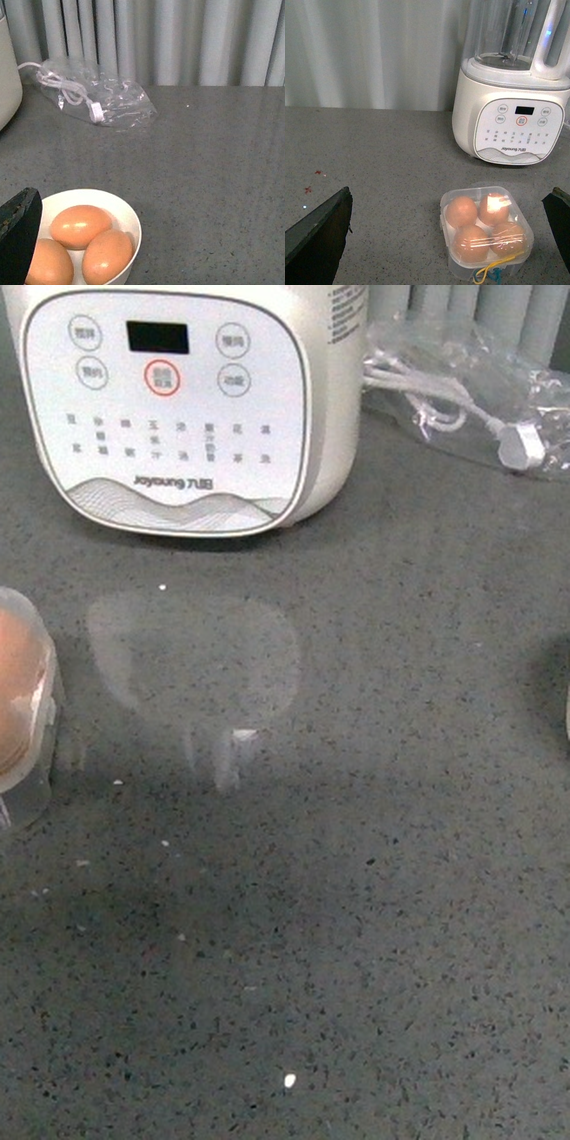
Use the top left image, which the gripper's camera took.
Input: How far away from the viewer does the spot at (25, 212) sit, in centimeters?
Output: Approx. 9.1 centimeters.
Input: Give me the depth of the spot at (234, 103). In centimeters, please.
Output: Approx. 62.1 centimeters.
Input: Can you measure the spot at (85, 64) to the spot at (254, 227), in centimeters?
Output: Approx. 43.1 centimeters.
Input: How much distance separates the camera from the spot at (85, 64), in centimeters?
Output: Approx. 65.1 centimeters.
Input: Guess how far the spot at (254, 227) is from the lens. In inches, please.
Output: Approx. 14.9 inches.
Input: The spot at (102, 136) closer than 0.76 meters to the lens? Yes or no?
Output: Yes.
